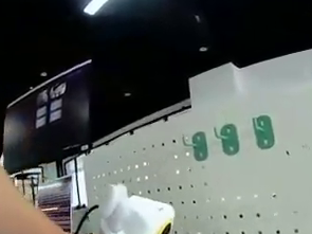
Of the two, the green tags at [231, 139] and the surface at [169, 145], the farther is the surface at [169, 145].
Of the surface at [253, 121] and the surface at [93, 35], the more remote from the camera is the surface at [93, 35].
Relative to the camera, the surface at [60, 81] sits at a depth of 0.879 m.
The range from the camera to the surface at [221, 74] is 3.011 m.
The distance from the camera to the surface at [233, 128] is 0.303 m.
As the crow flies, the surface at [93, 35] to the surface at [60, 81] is 2.084 m.
